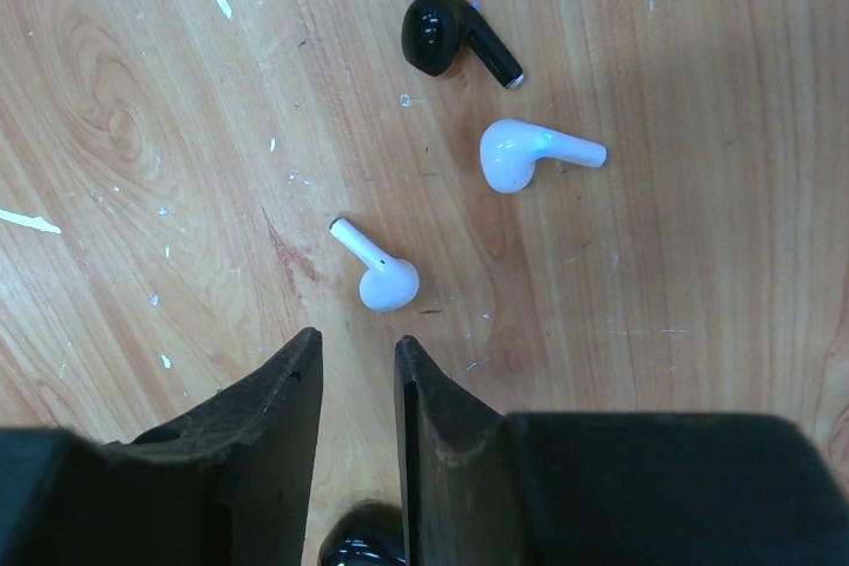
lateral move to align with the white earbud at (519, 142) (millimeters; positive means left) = -41
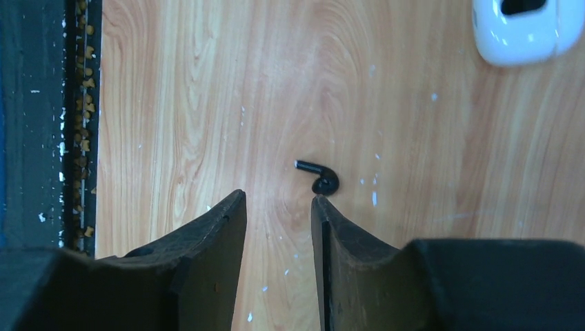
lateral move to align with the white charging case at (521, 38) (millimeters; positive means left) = -119
